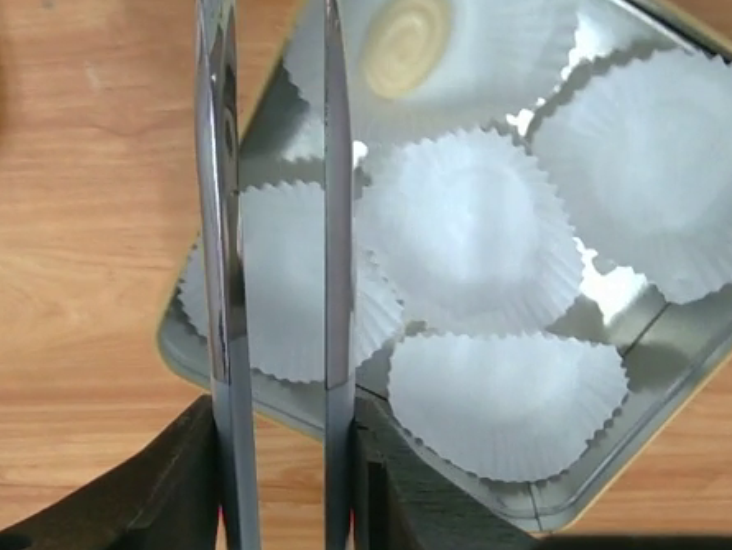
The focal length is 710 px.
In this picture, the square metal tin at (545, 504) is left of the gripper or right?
right
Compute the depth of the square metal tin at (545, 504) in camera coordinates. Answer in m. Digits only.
0.294
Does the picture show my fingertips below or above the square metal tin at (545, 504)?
above
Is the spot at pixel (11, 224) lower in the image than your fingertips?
no
